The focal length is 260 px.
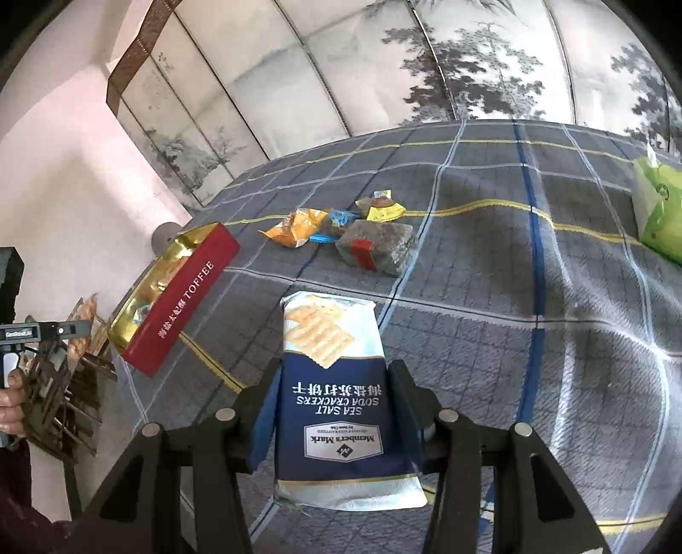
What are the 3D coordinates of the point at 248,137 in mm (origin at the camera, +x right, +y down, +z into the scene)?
(-482, -867, 1201)

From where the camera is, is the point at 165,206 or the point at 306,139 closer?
the point at 306,139

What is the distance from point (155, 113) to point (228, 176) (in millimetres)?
813

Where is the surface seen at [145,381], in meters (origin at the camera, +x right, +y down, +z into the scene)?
(-0.240, 0.110, 0.254)

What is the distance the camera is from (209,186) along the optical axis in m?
1.714

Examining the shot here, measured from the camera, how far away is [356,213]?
28.6cm

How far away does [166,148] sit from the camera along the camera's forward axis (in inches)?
57.20

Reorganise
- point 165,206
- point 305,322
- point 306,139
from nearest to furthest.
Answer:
1. point 305,322
2. point 306,139
3. point 165,206

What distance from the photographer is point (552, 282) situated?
0.119 meters

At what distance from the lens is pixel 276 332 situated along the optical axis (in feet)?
0.695

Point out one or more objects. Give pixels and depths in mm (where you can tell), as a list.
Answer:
- checked tablecloth (489, 307): 146 mm
- red label (364, 255): 203 mm
- orange packet (294, 227): 262 mm
- green tissue pack (658, 209)
- yellow packet (379, 207): 241 mm

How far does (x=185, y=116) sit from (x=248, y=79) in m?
0.677

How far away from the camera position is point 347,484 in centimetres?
7.5

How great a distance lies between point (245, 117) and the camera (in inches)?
42.49

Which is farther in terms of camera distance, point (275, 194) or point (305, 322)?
point (275, 194)

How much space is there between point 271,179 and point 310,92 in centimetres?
68.5

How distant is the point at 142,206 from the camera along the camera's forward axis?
235.1 cm

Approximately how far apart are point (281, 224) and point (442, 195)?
183 mm
